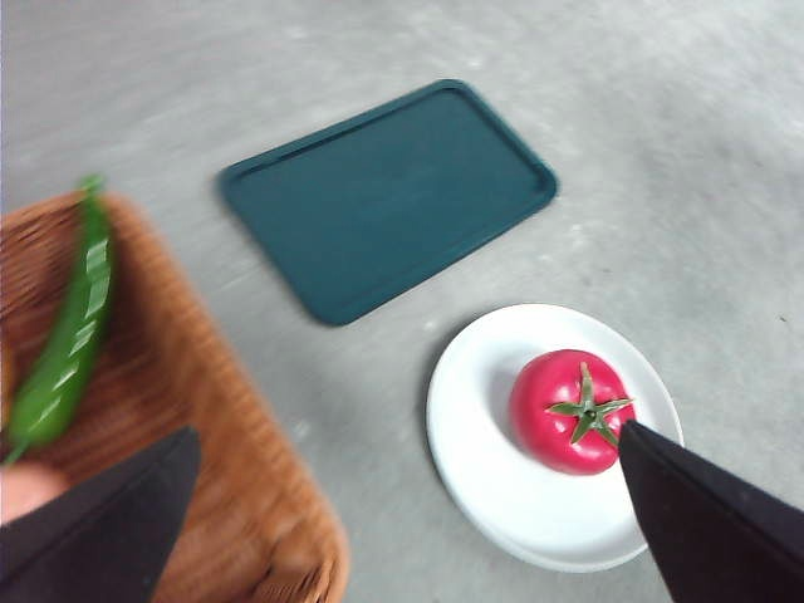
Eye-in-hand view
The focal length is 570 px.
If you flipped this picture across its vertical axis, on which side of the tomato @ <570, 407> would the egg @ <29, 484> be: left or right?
right
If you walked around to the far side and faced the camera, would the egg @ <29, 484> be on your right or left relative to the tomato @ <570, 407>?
right
